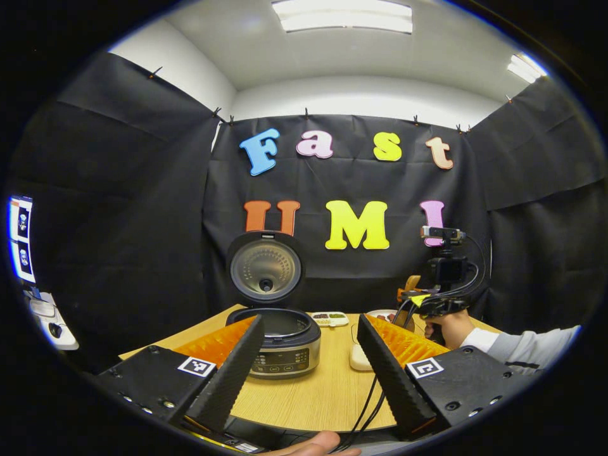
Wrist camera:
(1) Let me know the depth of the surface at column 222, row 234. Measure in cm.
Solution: 106.5 centimetres.
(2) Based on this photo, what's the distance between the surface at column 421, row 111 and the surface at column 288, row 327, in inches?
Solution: 72.3 inches.
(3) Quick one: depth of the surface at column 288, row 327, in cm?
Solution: 45.8 centimetres.
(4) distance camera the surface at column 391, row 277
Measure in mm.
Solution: 948 millimetres.
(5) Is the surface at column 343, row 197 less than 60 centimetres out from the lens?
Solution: No.
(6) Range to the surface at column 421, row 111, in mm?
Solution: 1179 millimetres.
